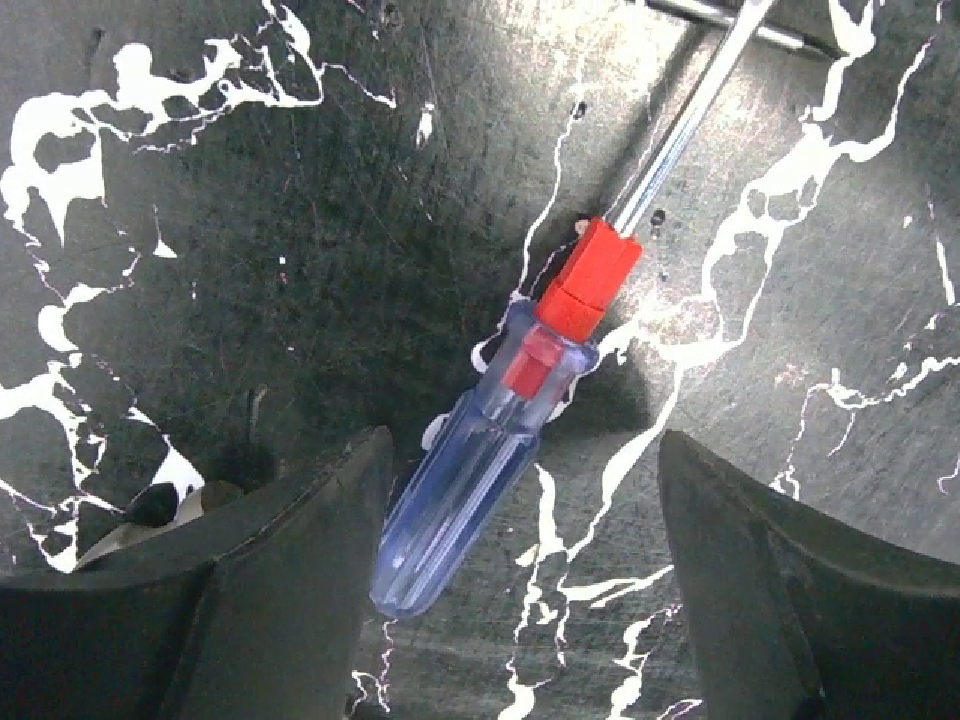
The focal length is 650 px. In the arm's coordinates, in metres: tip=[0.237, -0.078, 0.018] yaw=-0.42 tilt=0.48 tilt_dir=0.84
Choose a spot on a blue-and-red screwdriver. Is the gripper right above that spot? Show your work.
Blue-and-red screwdriver: at (483, 450)
Spot straight below the gripper: (520, 443)
Gap right in the picture ≈ -0.009 m
Gap up in the picture ≈ 0.005 m
Picture right, in the arm's axes = (cos(yaw), sin(yaw)) = (cos(-0.42), sin(-0.42)) = (0.913, -0.408)
Picture up, in the arm's axes = (-sin(yaw), cos(yaw)) = (0.408, 0.913)
Move = gap right × picture right + gap up × picture up = -0.009 × (0.913, -0.408) + 0.005 × (0.408, 0.913) = (-0.006, 0.008) m
Target = tip + move = (0.237, -0.078) + (-0.006, 0.008) = (0.231, -0.070) m
Distance to move = √((-0.006)² + 0.008²) = 0.010 m
Lined up (within 0.02 m)? 0.010 < 0.02, so yes
